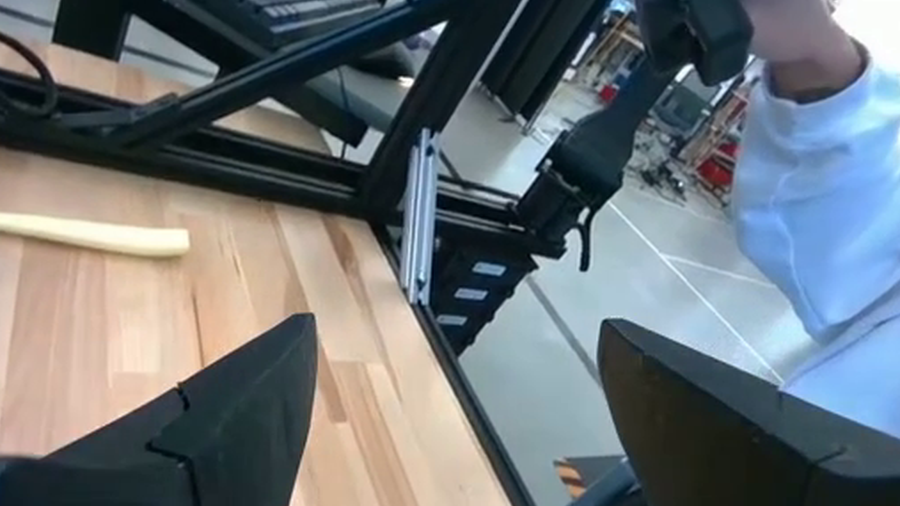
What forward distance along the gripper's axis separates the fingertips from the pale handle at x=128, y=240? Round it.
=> 24 cm more.
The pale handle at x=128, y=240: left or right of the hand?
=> Left!
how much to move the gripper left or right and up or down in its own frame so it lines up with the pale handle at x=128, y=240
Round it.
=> It's 19 cm left and 7 cm down in the gripper's frame.
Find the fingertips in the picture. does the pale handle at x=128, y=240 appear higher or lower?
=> The pale handle at x=128, y=240 is higher in the picture.
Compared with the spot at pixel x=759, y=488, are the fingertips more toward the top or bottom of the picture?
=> The fingertips are nearer the top of the picture than the spot at pixel x=759, y=488.
